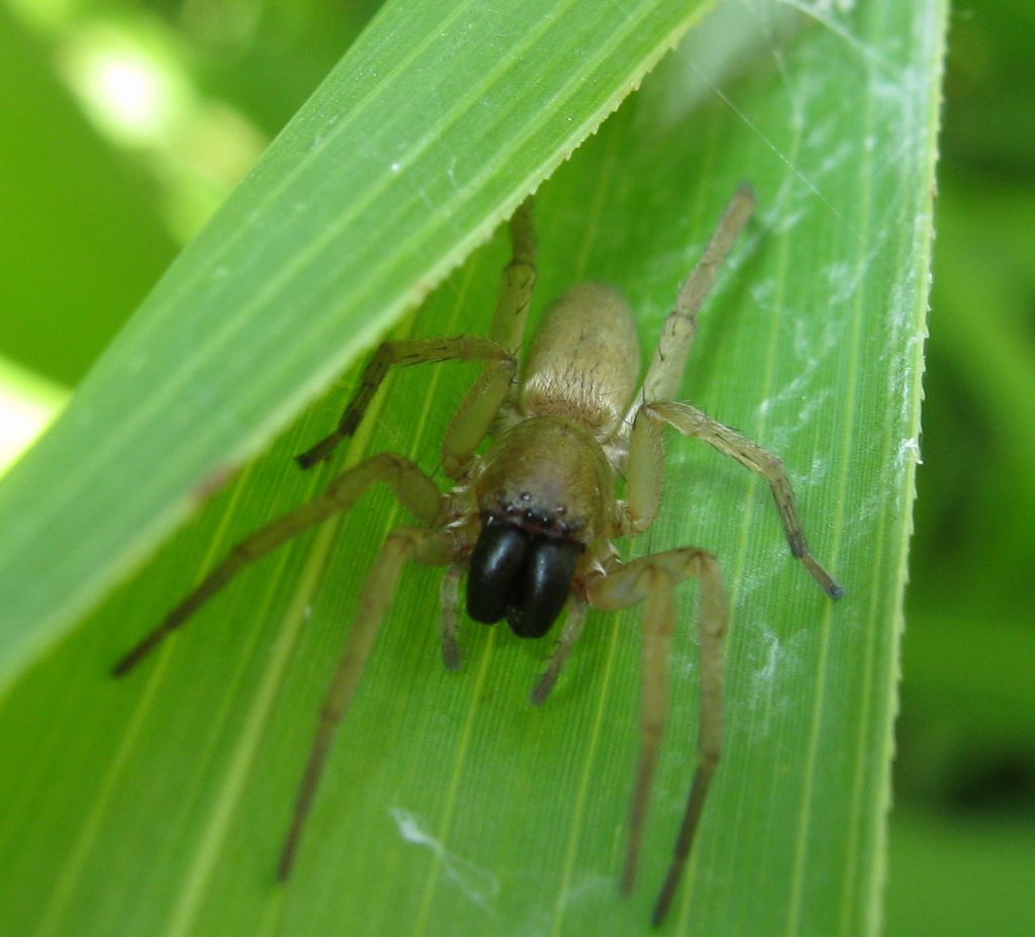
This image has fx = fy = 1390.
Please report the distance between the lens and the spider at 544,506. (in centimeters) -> 3.5 centimeters
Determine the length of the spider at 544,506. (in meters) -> 0.021 meters
